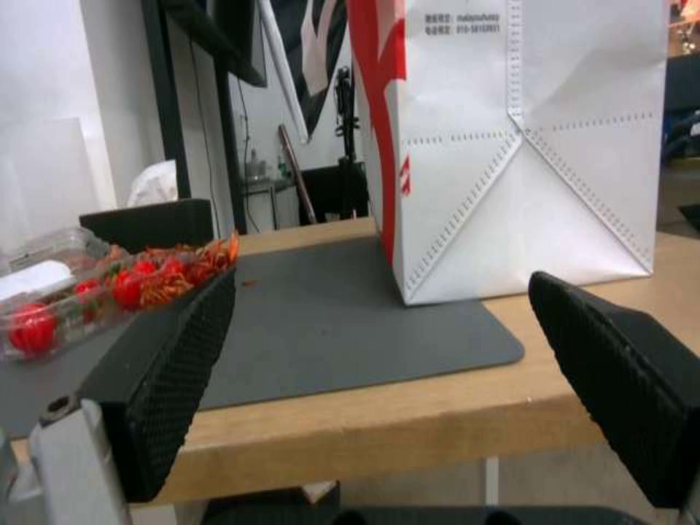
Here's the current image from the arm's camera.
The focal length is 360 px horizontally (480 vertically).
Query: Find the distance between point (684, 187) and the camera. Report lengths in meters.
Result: 1.007 meters
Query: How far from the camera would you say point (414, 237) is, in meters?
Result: 0.266 meters
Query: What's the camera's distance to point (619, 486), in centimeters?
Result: 111.7 centimeters
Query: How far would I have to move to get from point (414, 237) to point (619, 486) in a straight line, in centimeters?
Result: 129.8 centimeters
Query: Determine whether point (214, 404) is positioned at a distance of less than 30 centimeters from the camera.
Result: yes
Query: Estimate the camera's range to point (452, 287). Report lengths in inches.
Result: 10.7 inches
